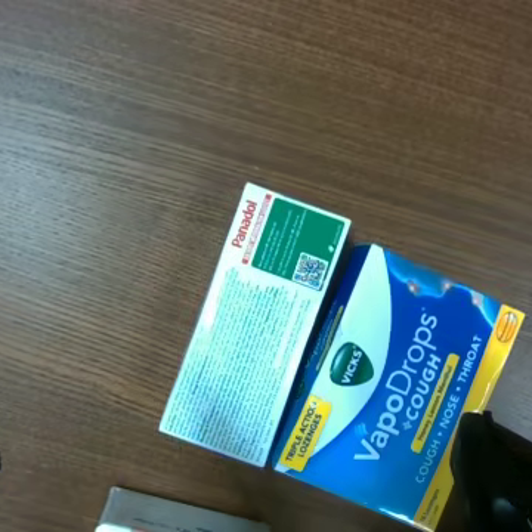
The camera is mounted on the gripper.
Quick check: fingertips to the white-and-green Panadol box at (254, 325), along the approach axis, how far? Reply in plain English.
112 millimetres in the pointing direction.
Tell me the sideways offset of the white-and-green Panadol box relative to the end effector. Reply in plain English.
Looks like 14 millimetres to the right.
